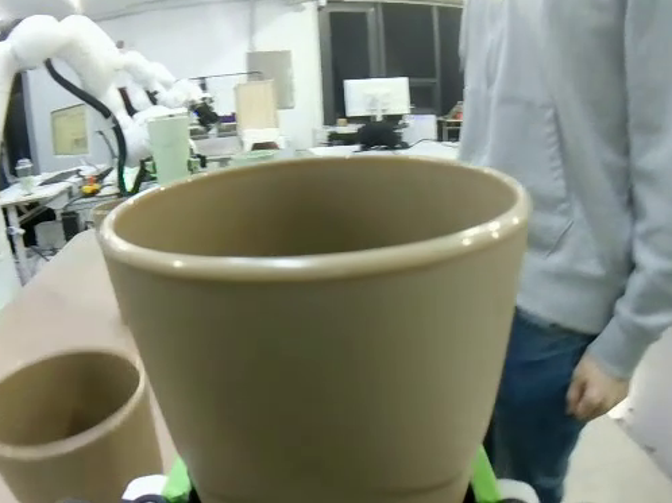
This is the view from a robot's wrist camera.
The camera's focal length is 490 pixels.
(1) From the viewpoint of this shot, is the held taupe cup @ <316, 341> under 0.5ft away?
Solution: Yes.
(2) Compute the depth of the point at <311, 130> in camera coordinates. Measure in feet. Leave out the unit.
Solution: 20.7
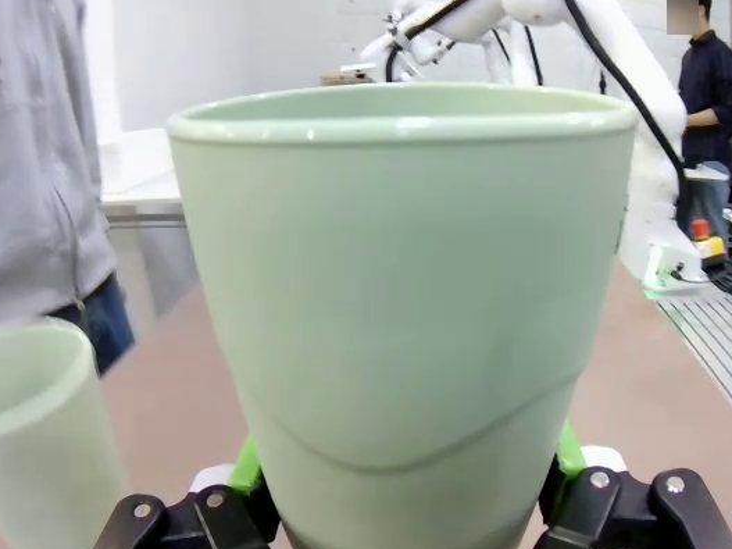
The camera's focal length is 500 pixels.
(3) From the viewpoint of this shot, is the held mint cup @ <399, 312> under 0.087ft away?
Solution: No.
(4) Compute the depth of the point at <139, 299> in camera coordinates. Measure in feet. Leave out the unit.
Solution: 6.9
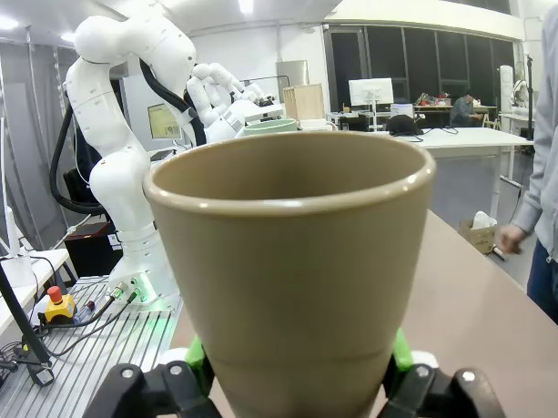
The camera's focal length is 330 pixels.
(5) From the viewpoint of this shot, is the brown cup @ <293, 266> under 0.1ft away?
Solution: No.
(6) Compute the depth of the point at <441, 120> in camera coordinates. Measure in feet. Leave out the unit.
Solution: 19.8
